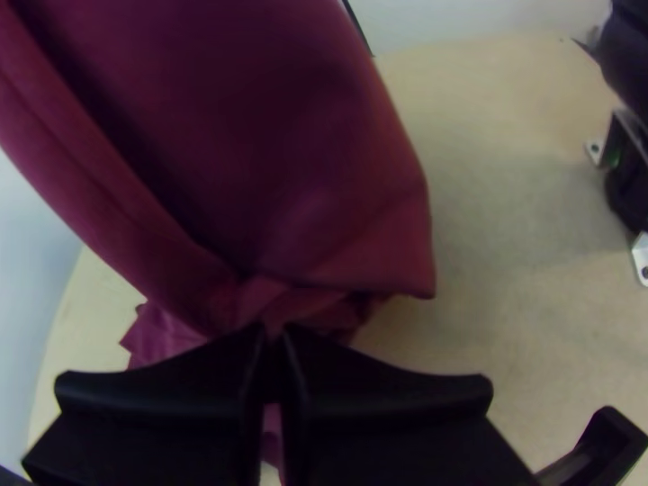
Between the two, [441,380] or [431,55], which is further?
[431,55]

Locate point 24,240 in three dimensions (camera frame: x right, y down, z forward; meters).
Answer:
(-0.548, -0.008, 0.375)

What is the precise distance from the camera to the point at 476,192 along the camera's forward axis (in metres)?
0.190

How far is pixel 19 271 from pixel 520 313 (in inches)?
27.19

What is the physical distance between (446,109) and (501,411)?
231 millimetres

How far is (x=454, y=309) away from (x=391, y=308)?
3.7cm

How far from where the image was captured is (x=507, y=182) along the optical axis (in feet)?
0.603

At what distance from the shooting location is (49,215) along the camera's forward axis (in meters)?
0.433

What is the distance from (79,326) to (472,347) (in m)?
0.425

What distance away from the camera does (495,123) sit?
0.692ft

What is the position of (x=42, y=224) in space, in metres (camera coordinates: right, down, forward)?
(-0.536, -0.040, 0.416)

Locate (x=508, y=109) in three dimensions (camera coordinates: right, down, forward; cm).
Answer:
(16.2, -11.1, 21.2)

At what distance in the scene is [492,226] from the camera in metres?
0.174

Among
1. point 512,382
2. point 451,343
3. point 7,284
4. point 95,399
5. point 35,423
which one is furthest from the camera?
point 7,284

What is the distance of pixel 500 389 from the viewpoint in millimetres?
126

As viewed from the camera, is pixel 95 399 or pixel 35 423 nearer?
pixel 95 399

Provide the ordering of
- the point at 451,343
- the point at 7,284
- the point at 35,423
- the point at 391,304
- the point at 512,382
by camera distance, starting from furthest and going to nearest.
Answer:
the point at 7,284
the point at 35,423
the point at 391,304
the point at 451,343
the point at 512,382

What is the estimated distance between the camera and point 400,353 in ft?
0.523

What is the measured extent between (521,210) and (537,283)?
0.161ft

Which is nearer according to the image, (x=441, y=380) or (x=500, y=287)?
(x=441, y=380)

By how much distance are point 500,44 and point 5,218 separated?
0.807 meters

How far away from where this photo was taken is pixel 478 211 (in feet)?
0.601

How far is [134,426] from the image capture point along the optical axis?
3.5 centimetres
